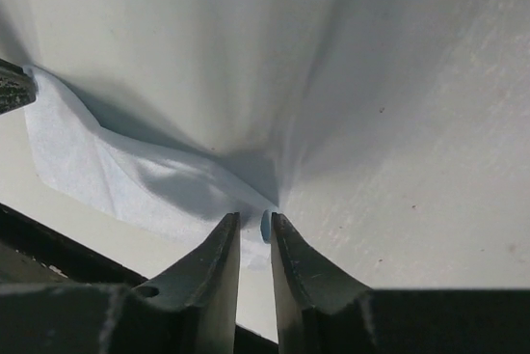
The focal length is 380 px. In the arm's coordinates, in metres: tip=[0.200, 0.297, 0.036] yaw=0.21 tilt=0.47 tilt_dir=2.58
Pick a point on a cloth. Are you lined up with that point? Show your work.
Cloth: at (128, 184)
Going straight down, the gripper lands at: (270, 192)
Offset right in the image ≈ -0.071 m
Offset up in the image ≈ -0.007 m (measured in the arm's xy plane; from this camera angle, the point appears above the landing spot)
Image right, in the arm's axes = (cos(yaw), sin(yaw)) = (cos(0.21), sin(0.21)) = (0.978, 0.208)
Image up, in the arm's axes = (-sin(yaw), cos(yaw)) = (-0.208, 0.978)
Move = offset right × image right + offset up × image up = -0.071 × (0.978, 0.208) + (-0.007) × (-0.208, 0.978) = (-0.068, -0.022) m
Target = tip + move = (0.200, 0.297) + (-0.068, -0.022) = (0.132, 0.275) m
Distance to move = √((-0.068)² + (-0.022)²) = 0.071 m
Lined up (within 0.02 m)? 0.071 ≥ 0.02, so no
